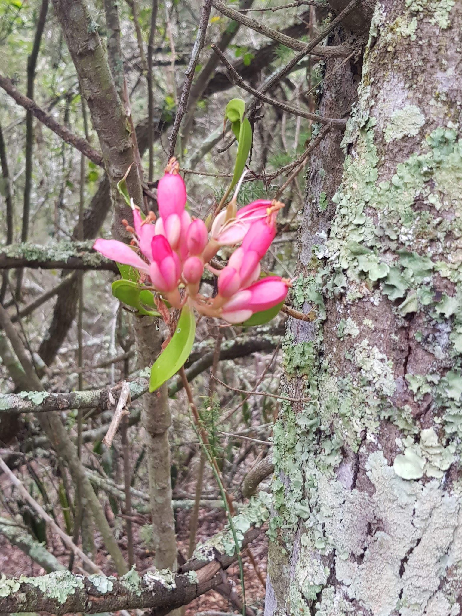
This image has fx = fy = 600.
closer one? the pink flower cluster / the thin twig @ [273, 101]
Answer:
the pink flower cluster
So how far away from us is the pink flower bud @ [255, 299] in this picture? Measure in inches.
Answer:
approx. 9.8 inches
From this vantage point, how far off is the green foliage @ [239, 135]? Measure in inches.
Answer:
approx. 10.6 inches
